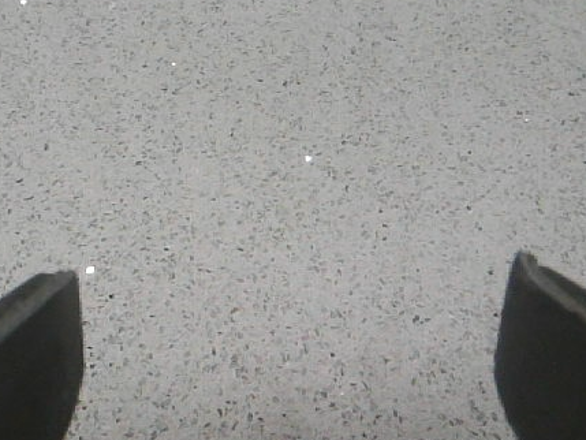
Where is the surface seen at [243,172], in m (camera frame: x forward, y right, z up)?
(0.327, -0.024, 0.023)

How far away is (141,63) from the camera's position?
36.4 cm

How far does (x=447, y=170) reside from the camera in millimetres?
327

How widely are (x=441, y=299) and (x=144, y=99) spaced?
183mm

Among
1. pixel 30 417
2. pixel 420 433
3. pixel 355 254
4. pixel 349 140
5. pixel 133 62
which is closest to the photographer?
pixel 30 417

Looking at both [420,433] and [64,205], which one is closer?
[420,433]

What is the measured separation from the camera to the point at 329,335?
0.29 metres

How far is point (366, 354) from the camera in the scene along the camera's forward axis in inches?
11.10

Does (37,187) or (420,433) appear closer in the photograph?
(420,433)

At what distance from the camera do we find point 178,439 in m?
0.27

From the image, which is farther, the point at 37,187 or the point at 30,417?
the point at 37,187

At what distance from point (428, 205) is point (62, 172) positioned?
0.584 feet

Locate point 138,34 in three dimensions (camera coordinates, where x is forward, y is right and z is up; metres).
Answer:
(0.375, -0.088, 0.106)

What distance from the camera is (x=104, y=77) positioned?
35.9 centimetres

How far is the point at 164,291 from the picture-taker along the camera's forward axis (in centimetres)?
29.7

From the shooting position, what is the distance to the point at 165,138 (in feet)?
1.11

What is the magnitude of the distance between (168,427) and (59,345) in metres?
0.18

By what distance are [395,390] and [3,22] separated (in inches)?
11.66

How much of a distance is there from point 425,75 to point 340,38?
0.174ft

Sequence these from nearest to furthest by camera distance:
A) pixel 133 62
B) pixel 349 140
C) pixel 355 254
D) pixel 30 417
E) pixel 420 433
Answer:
1. pixel 30 417
2. pixel 420 433
3. pixel 355 254
4. pixel 349 140
5. pixel 133 62

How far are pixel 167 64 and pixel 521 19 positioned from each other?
0.20 m

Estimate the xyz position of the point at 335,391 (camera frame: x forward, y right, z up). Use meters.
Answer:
(0.275, 0.017, -0.068)

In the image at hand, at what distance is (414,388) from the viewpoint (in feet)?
0.90
